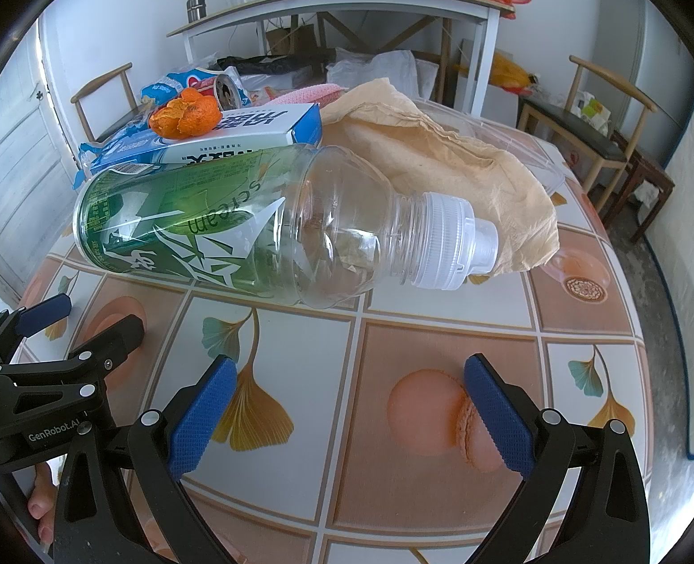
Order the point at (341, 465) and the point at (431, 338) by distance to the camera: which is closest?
the point at (341, 465)

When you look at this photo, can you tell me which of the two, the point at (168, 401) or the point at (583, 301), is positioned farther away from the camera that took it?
the point at (583, 301)

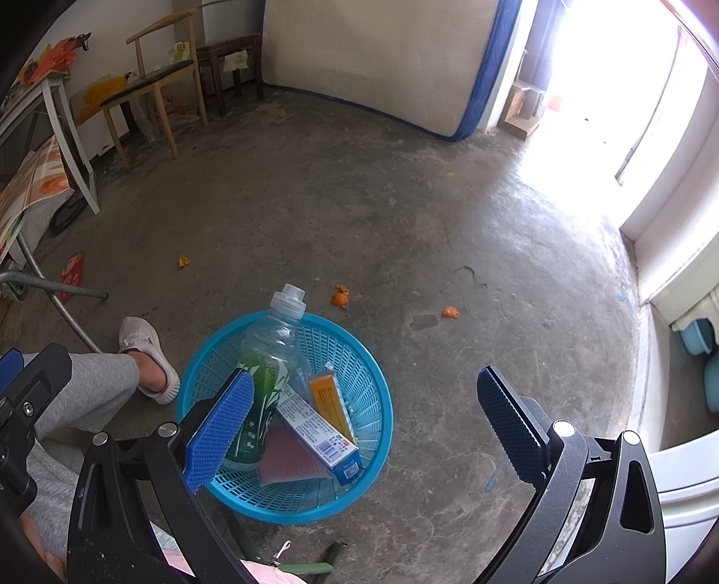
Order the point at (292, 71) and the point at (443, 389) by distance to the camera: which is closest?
the point at (443, 389)

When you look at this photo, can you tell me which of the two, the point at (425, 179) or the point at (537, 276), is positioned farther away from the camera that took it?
the point at (425, 179)

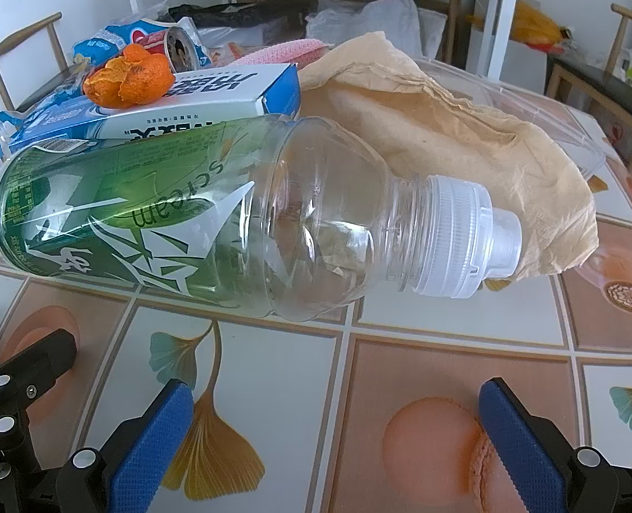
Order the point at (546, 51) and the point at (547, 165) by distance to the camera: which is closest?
the point at (547, 165)

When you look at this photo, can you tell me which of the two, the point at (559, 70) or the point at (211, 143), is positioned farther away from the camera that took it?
the point at (559, 70)

